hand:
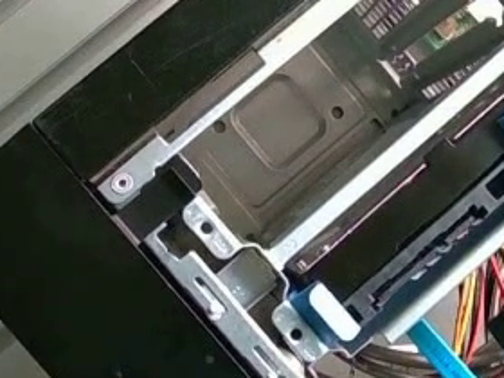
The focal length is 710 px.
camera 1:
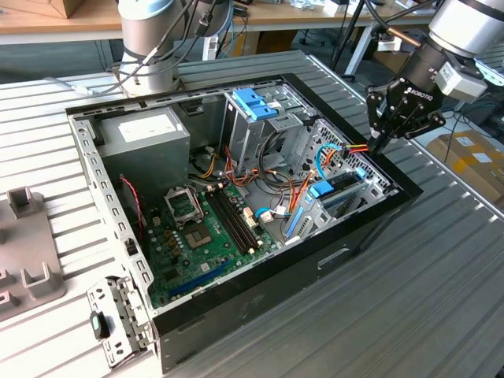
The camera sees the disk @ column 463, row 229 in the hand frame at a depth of 19.4 cm.
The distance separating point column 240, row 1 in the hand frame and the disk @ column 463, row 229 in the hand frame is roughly 8.6 cm.
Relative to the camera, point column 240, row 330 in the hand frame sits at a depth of 17.2 cm.
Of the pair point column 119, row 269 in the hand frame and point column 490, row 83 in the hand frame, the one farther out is point column 490, row 83 in the hand frame.
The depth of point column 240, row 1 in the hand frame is 16.9 cm.
